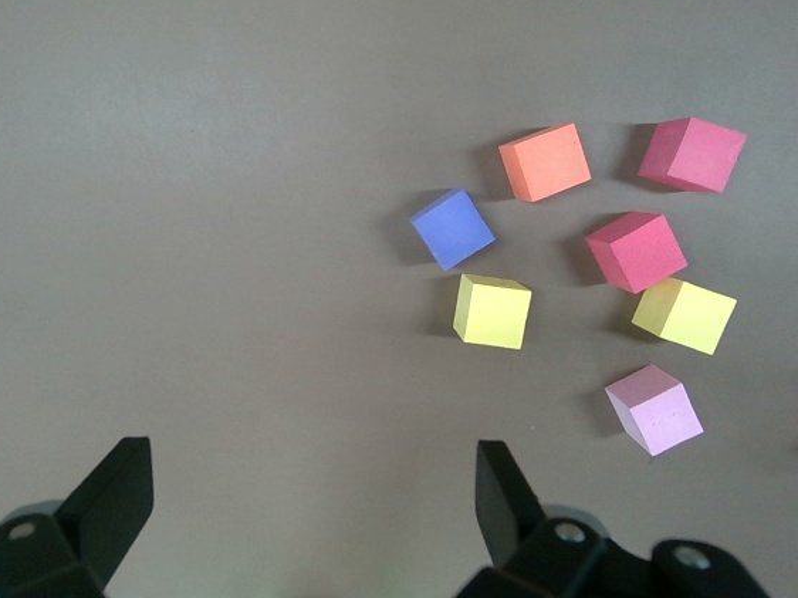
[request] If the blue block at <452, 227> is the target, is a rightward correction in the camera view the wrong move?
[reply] no
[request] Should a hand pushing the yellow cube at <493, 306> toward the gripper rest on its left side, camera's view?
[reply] no
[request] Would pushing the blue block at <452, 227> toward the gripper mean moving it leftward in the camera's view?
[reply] yes
